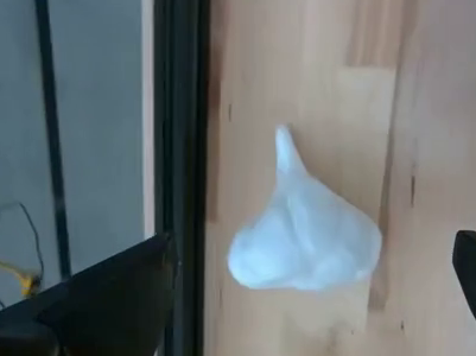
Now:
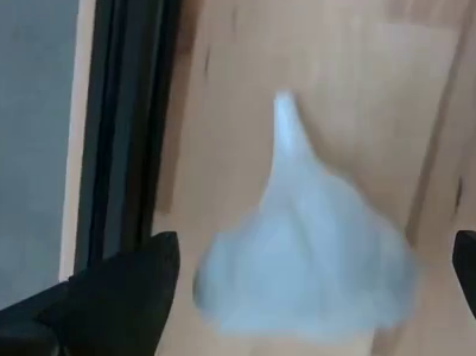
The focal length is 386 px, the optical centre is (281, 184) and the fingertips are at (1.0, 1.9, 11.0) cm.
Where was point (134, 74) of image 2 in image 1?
[183, 126]
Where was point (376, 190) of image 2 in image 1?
[354, 190]
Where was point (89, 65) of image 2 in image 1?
[153, 116]
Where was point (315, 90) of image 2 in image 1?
[302, 122]
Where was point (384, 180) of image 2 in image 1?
[358, 183]
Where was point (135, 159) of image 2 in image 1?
[189, 185]
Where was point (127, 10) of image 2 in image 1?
[173, 73]
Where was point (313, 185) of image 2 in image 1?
[299, 187]
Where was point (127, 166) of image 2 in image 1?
[184, 191]
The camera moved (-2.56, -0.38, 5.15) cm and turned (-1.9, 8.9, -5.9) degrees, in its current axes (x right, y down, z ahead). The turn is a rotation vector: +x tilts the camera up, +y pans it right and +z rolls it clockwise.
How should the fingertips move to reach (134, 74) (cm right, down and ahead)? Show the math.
Match in image 1: (183, 126)
Lens distortion: small
With the camera's turn undone = (183, 126) rotated by (1.9, -8.9, 5.9) degrees = (123, 96)
Disparity in y = 96 - 74 = 22 px
Pixels from centre = 96 - 184 = -88 px
Depth = (focal length * move down - pixels from centre * move ahead) / disparity = (386 * (-0.38) - (-88) * 5.15) / 22 = (-146.68 - (-453.2)) / 22 = 306.52 / 22 = 13.9 cm
Right of the camera = (x - centre x) * depth / focal length = (134 - 281) * 13.9 / 386 = -5.3 cm
Down from the camera = (y - centre y) * depth / focal length = (74 - 184) * 13.9 / 386 = -4.0 cm
Offset = (right, down, depth) - fingertips = (-5.3, -4.0, 13.9) - (1.0, 1.9, 11.0) = (-6.3, -5.9, 2.9) cm
Would closing now pinch that exact spot? no
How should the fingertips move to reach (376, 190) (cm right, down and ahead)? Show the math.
Match in image 1: (354, 190)
Lens distortion: small
With the camera's turn undone = (354, 190) rotated by (1.9, -8.9, 5.9) degrees = (293, 181)
Disparity in x = 293 - 376 = -83 px
Pixels from centre = 293 - 281 = 12 px
Depth = (focal length * move right - pixels from centre * move ahead) / disparity = (386 * (-2.56) - 12 * 5.15) / (-83) = (-988.16 - 61.8) / (-83) = -1049.96 / (-83) = 12.7 cm
Right of the camera = (x - centre x) * depth / focal length = (376 - 281) * 12.7 / 386 = 3.1 cm
Down from the camera = (y - centre y) * depth / focal length = (190 - 184) * 12.7 / 386 = 0.2 cm
Offset = (right, down, depth) - fingertips = (3.1, 0.2, 12.7) - (1.0, 1.9, 11.0) = (2.1, -1.7, 1.7) cm
Would closing now pinch that exact spot? no
